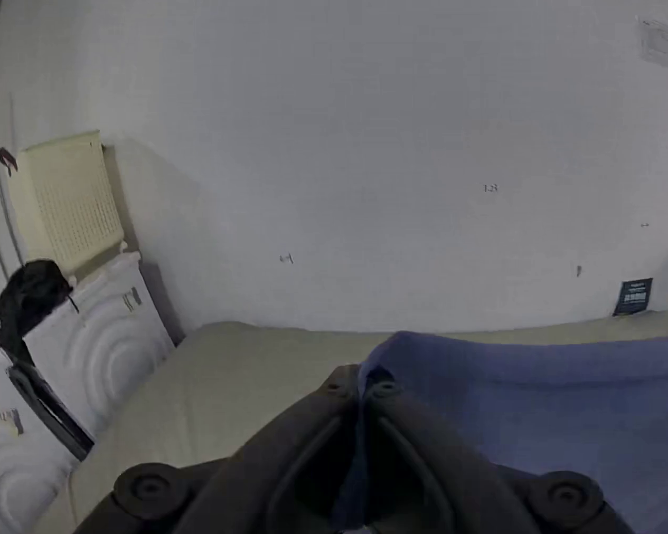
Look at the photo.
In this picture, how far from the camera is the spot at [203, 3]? 63.8cm
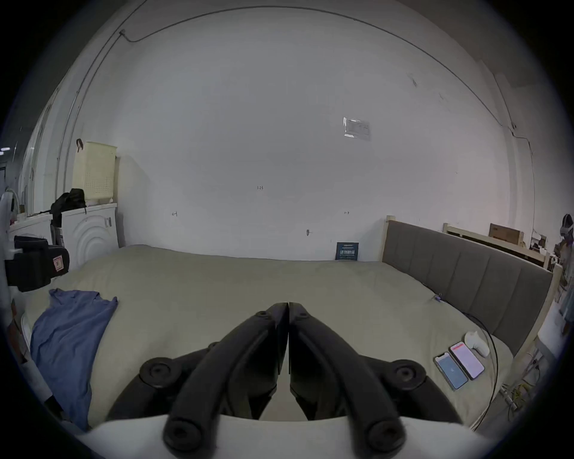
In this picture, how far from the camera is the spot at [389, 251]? 102.9cm
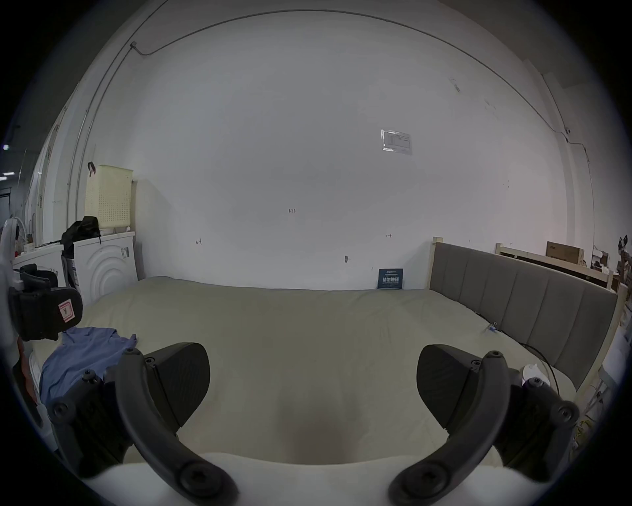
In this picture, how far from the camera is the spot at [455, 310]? 68.5cm
